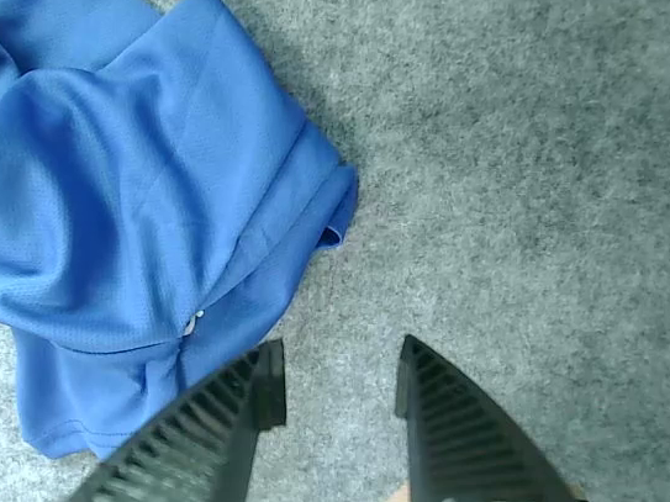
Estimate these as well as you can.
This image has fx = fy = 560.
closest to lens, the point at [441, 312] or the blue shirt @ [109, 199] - the blue shirt @ [109, 199]
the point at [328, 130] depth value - 23 centimeters
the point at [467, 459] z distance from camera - 9 centimeters
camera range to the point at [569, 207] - 22 centimeters
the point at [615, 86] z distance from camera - 22 centimeters
